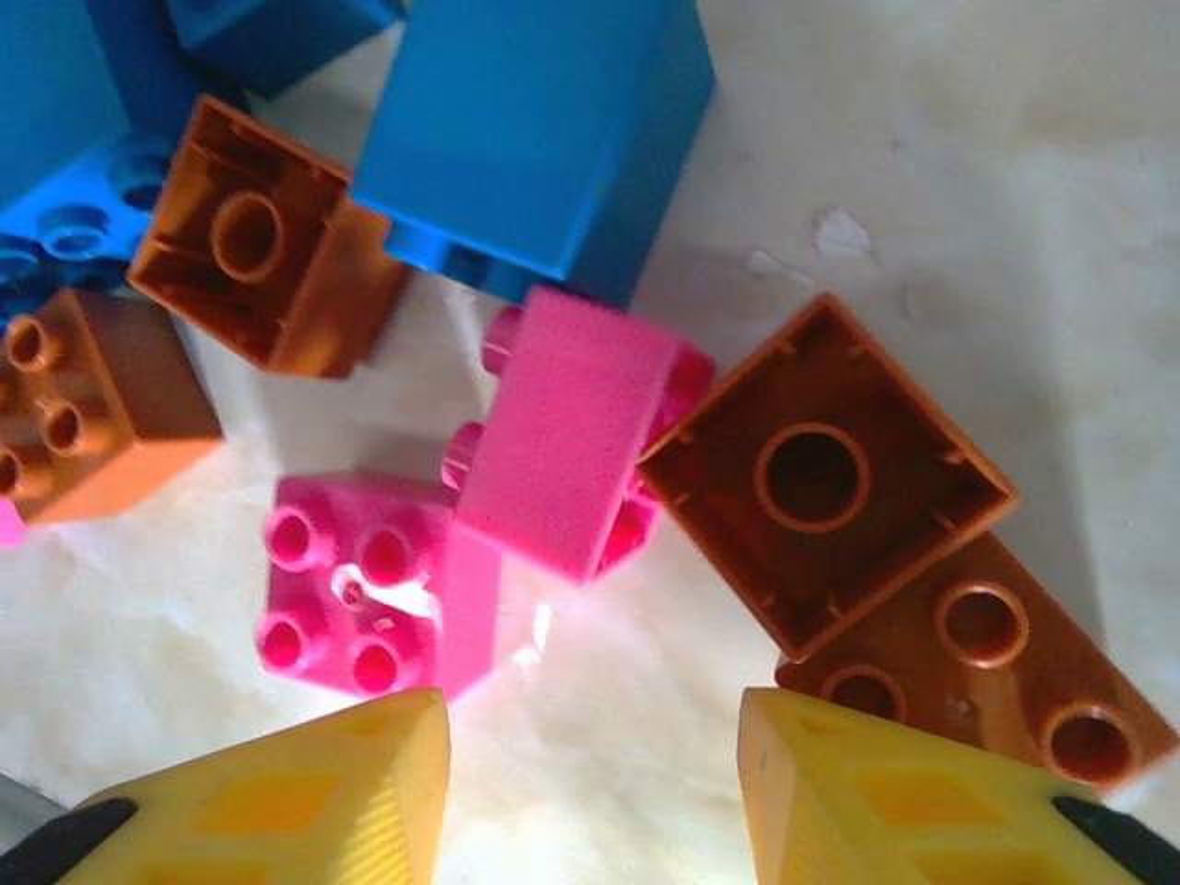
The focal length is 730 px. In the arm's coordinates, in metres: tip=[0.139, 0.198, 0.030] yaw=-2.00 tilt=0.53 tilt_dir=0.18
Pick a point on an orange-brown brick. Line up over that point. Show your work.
Orange-brown brick: at (104, 406)
Going straight down, the gripper lands at: (640, 668)
Offset right in the image ≈ -0.088 m
Offset up in the image ≈ 0.042 m
Image right, in the arm's axes = (cos(yaw), sin(yaw)) = (cos(-2.00), sin(-2.00)) = (-0.416, -0.909)
Image up, in the arm's axes = (-sin(yaw), cos(yaw)) = (0.909, -0.416)
Move = offset right · image right + offset up · image up = -0.088 · (-0.416, -0.909) + 0.042 · (0.909, -0.416) = (0.075, 0.063) m
Target = tip + move = (0.139, 0.198) + (0.075, 0.063) = (0.214, 0.261) m
Distance to move = √(0.075² + 0.063²) = 0.098 m
Lined up to begin with (within 0.02 m)? 0.098 ≥ 0.02, so no
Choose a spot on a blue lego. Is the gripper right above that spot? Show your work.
Blue lego: at (535, 129)
Going straight down, the gripper lands at: (640, 668)
Offset right in the image ≈ -0.004 m
Offset up in the image ≈ 0.074 m
Image right, in the arm's axes = (cos(yaw), sin(yaw)) = (cos(-2.00), sin(-2.00)) = (-0.416, -0.909)
Image up, in the arm's axes = (-sin(yaw), cos(yaw)) = (0.909, -0.416)
Move = offset right · image right + offset up · image up = -0.004 · (-0.416, -0.909) + 0.074 · (0.909, -0.416) = (0.069, -0.027) m
Target = tip + move = (0.139, 0.198) + (0.069, -0.027) = (0.208, 0.171) m
Distance to move = √(0.069² + (-0.027)²) = 0.074 m
Lined up (within 0.02 m)? 0.074 ≥ 0.02, so no
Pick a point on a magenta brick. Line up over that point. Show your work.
Magenta brick: at (596, 378)
Going straight down, the gripper lands at: (640, 668)
Offset right in the image ≈ 0.003 m
Offset up in the image ≈ 0.044 m
Image right, in the arm's axes = (cos(yaw), sin(yaw)) = (cos(-2.00), sin(-2.00)) = (-0.416, -0.909)
Image up, in the arm's axes = (-sin(yaw), cos(yaw)) = (0.909, -0.416)
Move = offset right · image right + offset up · image up = 0.003 · (-0.416, -0.909) + 0.044 · (0.909, -0.416) = (0.039, -0.021) m
Target = tip + move = (0.139, 0.198) + (0.039, -0.021) = (0.178, 0.177) m
Distance to move = √(0.039² + (-0.021)²) = 0.044 m
Lined up to begin with (within 0.02 m)? 0.044 ≥ 0.02, so no
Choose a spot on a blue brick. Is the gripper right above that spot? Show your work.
Blue brick: at (100, 83)
Going straight down, the gripper lands at: (640, 668)
Offset right in the image ≈ -0.073 m
Offset up in the image ≈ 0.089 m
Image right, in the arm's axes = (cos(yaw), sin(yaw)) = (cos(-2.00), sin(-2.00)) = (-0.416, -0.909)
Image up, in the arm's axes = (-sin(yaw), cos(yaw)) = (0.909, -0.416)
Move = offset right · image right + offset up · image up = -0.073 · (-0.416, -0.909) + 0.089 · (0.909, -0.416) = (0.111, 0.029) m
Target = tip + move = (0.139, 0.198) + (0.111, 0.029) = (0.250, 0.227) m
Distance to move = √(0.111² + 0.029²) = 0.115 m
Lined up (within 0.02 m)? 0.115 ≥ 0.02, so no
